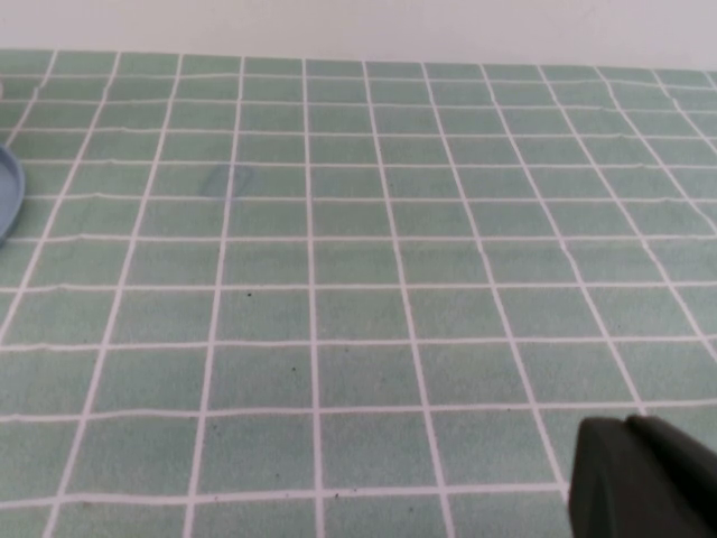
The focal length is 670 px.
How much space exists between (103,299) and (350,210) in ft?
0.488

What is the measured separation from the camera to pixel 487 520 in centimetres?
26.3

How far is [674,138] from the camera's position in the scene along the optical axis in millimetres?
488

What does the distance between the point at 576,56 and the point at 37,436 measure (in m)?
0.491

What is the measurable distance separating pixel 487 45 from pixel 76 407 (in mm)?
425

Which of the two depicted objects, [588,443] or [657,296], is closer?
[588,443]

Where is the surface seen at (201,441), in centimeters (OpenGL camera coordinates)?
(-6.1, -6.7, -28.0)

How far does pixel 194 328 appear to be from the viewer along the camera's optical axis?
0.325 m

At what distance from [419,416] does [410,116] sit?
0.267 m

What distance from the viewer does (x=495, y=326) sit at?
0.338 m

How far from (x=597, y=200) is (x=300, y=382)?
0.770ft

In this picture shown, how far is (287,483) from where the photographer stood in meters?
0.269

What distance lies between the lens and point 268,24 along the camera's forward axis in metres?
0.532

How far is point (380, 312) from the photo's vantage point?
1.119 ft

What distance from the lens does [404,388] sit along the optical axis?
0.306 metres

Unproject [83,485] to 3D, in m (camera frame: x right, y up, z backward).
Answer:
(-0.102, -0.080, -0.263)

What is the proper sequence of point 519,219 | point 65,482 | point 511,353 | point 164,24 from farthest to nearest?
point 164,24 > point 519,219 > point 511,353 > point 65,482

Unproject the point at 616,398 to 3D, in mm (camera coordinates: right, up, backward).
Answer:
(121, -55, -310)

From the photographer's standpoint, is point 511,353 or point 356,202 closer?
point 511,353

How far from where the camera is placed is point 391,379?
309mm

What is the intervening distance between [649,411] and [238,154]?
28.6 centimetres

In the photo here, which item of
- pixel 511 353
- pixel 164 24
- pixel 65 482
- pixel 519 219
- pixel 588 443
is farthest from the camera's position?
pixel 164 24

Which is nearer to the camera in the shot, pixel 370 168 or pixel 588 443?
pixel 588 443
